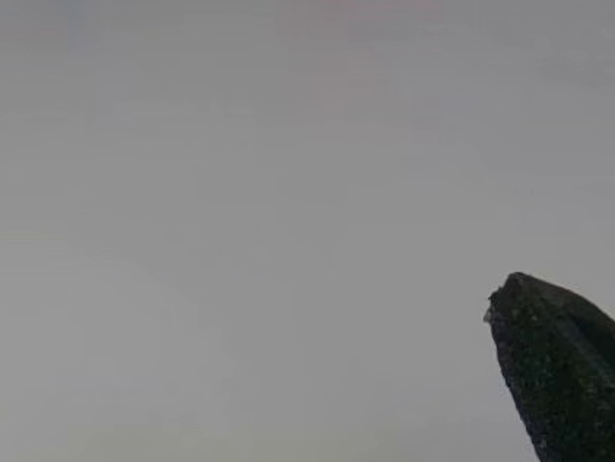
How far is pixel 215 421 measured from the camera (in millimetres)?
282

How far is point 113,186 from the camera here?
0.37 meters

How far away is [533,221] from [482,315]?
0.189ft

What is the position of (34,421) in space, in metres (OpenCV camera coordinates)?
(-0.082, 0.057, 0.274)

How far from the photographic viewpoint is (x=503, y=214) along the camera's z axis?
0.38m

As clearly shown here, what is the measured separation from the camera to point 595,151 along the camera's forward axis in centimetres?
41.1

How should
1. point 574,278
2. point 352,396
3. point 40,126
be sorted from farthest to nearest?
point 40,126 → point 574,278 → point 352,396

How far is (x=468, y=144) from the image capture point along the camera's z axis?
0.41m

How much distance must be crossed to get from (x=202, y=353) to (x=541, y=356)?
0.20 meters

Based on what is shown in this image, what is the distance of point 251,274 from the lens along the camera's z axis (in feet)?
1.10

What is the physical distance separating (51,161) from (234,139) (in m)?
0.08

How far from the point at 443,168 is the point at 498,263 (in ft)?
0.19

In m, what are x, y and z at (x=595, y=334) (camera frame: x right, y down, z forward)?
(0.031, 0.012, 0.115)

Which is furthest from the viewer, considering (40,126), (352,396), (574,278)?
(40,126)

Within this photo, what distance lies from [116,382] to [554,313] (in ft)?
0.64

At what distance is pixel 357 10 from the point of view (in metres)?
0.49

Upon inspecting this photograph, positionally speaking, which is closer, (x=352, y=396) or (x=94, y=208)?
(x=352, y=396)

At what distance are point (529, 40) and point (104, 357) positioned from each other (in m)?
0.27

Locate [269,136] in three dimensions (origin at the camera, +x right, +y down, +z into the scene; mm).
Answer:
(-17, -38, 403)

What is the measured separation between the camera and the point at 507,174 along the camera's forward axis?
39.4cm

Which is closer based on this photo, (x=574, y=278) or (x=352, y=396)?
(x=352, y=396)

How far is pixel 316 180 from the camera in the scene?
0.38 m
